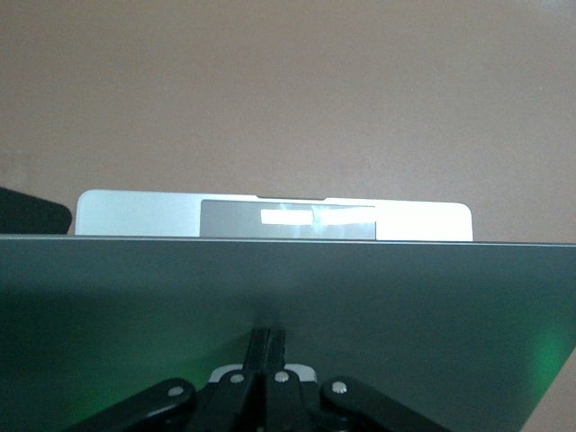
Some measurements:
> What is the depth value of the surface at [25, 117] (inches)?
9.9 in
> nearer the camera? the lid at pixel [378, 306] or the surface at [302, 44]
the lid at pixel [378, 306]
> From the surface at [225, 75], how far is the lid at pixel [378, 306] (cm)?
22.2 cm
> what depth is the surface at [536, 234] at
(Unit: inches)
12.0 in
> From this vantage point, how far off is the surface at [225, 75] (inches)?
11.0 in
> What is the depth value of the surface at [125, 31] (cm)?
27.2 cm
